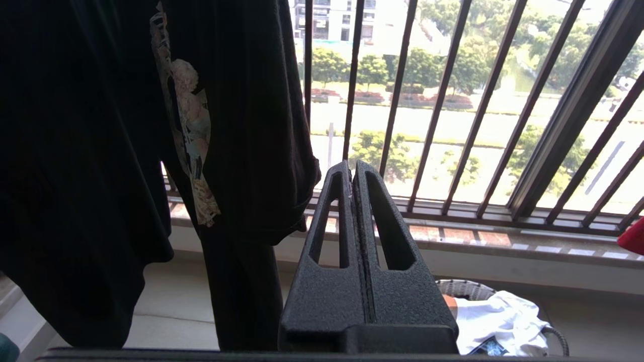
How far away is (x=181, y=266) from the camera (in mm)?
1463

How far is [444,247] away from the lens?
1.251 metres

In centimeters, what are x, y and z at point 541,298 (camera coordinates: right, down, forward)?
(91.9, 47.6, 133.8)

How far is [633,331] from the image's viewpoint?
124.8 centimetres

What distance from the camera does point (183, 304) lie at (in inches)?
52.66

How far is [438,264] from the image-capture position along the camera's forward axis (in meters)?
1.321

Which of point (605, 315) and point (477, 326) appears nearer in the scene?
point (477, 326)

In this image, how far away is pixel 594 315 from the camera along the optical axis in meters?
1.290

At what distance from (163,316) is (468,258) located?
1.233 m

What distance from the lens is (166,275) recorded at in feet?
4.686

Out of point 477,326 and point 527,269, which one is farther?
point 527,269

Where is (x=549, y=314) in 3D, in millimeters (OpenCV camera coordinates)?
(919, 523, 1287)

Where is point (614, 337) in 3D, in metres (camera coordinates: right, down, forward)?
(1.120, 0.584, 1.226)

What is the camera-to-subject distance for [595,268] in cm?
124.7

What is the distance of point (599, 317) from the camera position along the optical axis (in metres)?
1.286

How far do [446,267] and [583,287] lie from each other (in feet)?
1.914

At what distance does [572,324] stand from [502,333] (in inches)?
26.51

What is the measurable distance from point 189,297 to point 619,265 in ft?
5.547

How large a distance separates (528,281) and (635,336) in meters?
0.397

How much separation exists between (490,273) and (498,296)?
414mm
